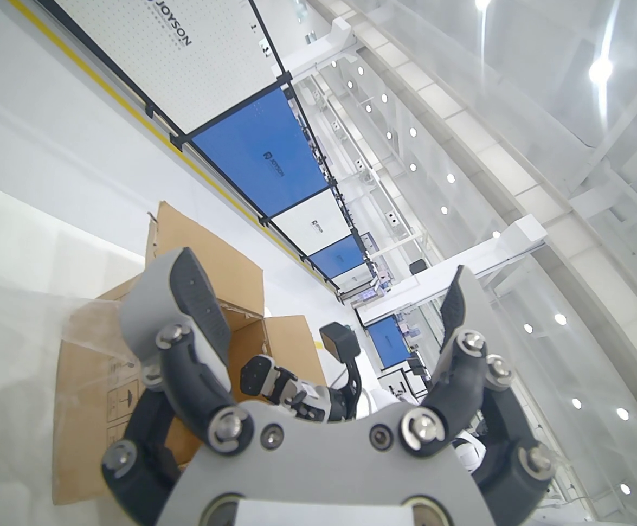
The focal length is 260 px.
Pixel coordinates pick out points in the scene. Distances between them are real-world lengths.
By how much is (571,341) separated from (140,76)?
26.419 ft

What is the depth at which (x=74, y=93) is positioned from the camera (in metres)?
1.404

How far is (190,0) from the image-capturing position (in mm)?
1553

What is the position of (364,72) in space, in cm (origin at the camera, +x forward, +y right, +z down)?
(752.7, 139.3, -583.5)

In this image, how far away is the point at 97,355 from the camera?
31.1 centimetres

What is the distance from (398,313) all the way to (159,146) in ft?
21.033

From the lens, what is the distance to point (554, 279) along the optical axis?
4868 millimetres

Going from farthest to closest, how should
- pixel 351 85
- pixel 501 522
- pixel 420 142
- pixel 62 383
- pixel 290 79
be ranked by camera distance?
pixel 351 85 > pixel 420 142 > pixel 290 79 > pixel 62 383 > pixel 501 522

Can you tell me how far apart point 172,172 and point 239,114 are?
2.671 feet

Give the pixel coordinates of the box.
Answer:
(211, 269)

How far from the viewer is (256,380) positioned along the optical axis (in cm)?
39.0

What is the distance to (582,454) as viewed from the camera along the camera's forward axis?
5074 millimetres

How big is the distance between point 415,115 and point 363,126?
195.5 centimetres

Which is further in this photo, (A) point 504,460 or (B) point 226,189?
(B) point 226,189

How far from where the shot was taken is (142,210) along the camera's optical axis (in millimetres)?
1562

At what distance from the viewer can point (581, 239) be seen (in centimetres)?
428.9

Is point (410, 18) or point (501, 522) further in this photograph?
point (410, 18)

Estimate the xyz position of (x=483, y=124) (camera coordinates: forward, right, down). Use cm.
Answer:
(552.5, 374.4, -314.7)
